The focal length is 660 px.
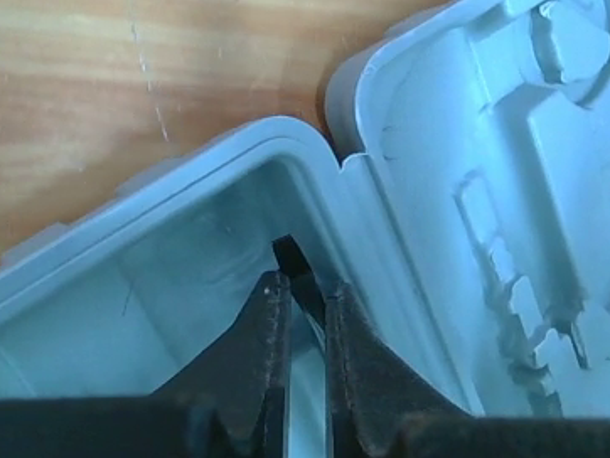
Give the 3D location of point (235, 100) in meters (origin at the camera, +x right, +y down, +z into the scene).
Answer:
(-0.016, -0.030, 0.153)

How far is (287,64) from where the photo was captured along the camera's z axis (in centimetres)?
15.9

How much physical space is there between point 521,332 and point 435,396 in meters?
0.12

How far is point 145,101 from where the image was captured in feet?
0.47

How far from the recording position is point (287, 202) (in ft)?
0.47

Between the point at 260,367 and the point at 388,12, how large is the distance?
113 mm

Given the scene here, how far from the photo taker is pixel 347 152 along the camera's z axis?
157mm

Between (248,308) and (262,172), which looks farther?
(262,172)

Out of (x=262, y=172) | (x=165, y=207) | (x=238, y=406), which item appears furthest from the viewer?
(x=262, y=172)

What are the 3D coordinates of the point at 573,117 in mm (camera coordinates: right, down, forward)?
(78, -33, 190)

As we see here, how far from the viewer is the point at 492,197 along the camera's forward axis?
0.616ft

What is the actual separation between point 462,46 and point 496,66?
14 millimetres

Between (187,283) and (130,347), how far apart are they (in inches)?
0.71

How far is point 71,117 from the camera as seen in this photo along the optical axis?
5.32 inches

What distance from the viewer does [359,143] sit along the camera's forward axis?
0.15m

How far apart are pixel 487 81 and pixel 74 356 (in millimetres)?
127

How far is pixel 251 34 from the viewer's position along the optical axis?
0.501 ft

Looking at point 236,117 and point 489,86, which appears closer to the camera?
point 236,117

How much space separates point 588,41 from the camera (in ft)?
0.63

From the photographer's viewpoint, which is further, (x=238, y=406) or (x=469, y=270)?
(x=469, y=270)

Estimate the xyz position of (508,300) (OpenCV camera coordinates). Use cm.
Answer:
(6.0, 2.1, 19.4)

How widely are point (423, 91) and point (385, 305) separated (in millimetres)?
57

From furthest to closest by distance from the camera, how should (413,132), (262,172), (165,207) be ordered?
(413,132) → (262,172) → (165,207)
